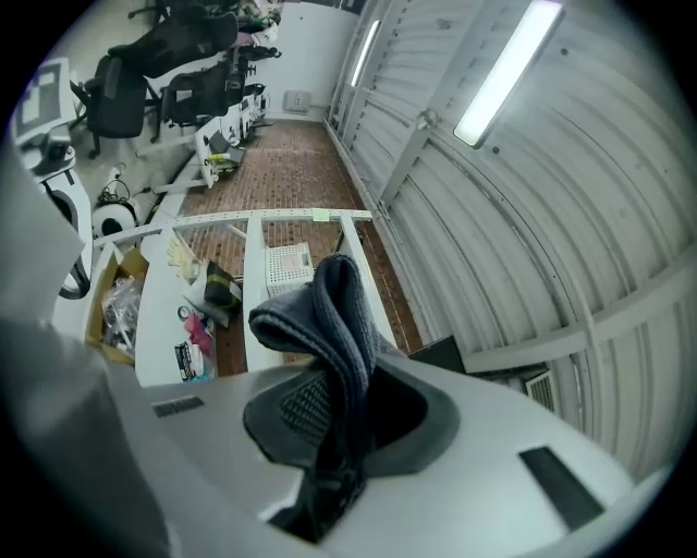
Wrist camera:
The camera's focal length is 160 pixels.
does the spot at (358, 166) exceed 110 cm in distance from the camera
yes
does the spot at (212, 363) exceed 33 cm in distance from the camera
yes
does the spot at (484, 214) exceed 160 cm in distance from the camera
no
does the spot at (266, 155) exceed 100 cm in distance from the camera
yes
